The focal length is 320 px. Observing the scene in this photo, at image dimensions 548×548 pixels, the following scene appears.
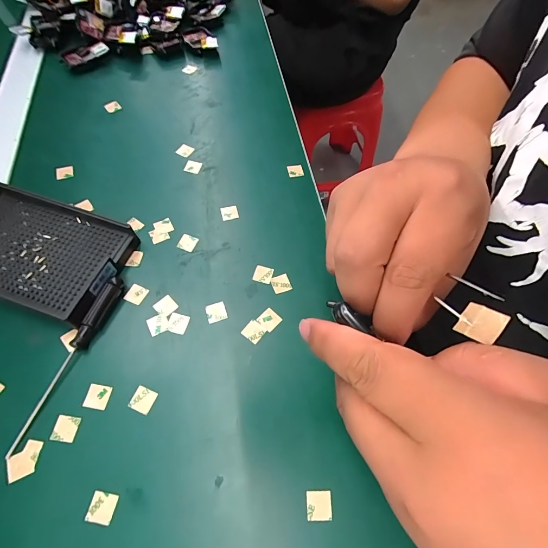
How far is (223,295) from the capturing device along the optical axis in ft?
0.885

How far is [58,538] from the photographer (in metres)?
0.193

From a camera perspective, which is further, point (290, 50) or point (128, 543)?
point (290, 50)

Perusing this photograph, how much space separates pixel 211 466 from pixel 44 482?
0.345 ft

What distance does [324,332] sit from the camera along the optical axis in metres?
0.145

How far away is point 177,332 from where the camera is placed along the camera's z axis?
25.3cm

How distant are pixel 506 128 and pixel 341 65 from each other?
26.33 inches

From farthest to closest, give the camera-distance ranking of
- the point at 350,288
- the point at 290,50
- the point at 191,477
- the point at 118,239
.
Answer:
the point at 290,50 → the point at 118,239 → the point at 191,477 → the point at 350,288

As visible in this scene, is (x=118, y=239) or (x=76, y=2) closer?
(x=118, y=239)

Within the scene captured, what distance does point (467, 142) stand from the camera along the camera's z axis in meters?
0.230

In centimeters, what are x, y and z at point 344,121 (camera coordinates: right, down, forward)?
(20.6, -44.6, 95.3)

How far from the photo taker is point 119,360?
0.793ft

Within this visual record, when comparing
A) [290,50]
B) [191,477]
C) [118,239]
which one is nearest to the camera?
[191,477]

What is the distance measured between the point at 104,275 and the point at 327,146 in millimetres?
1332

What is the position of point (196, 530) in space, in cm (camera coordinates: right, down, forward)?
(-4.7, 15.4, 19.5)

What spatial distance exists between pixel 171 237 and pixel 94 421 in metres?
0.155

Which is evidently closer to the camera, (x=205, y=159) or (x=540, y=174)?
(x=540, y=174)

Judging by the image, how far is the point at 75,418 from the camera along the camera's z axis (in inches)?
8.78

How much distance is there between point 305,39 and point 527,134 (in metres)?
0.705

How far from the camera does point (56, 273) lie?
0.259 metres

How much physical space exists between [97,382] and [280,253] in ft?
0.571

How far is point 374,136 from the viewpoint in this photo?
3.336 feet

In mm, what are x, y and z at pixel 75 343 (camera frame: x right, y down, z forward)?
(-145, 50, 237)
